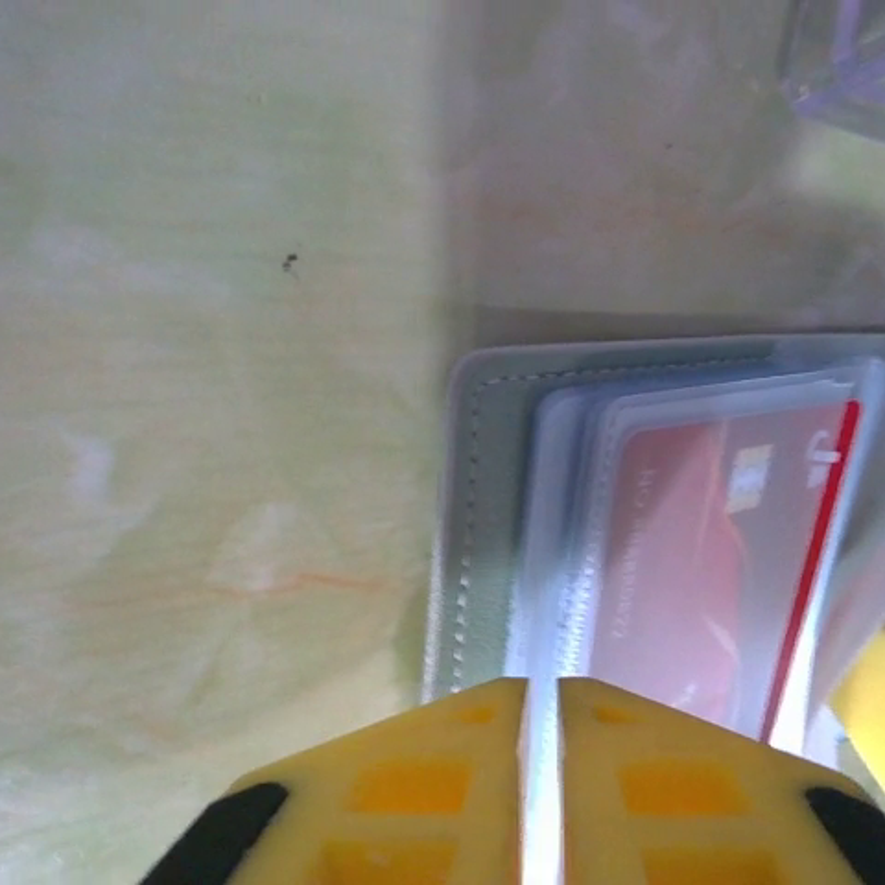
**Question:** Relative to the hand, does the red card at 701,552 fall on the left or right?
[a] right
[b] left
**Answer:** a

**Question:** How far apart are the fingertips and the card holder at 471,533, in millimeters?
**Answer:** 20 mm.

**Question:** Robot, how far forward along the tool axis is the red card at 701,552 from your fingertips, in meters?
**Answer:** 0.020 m.

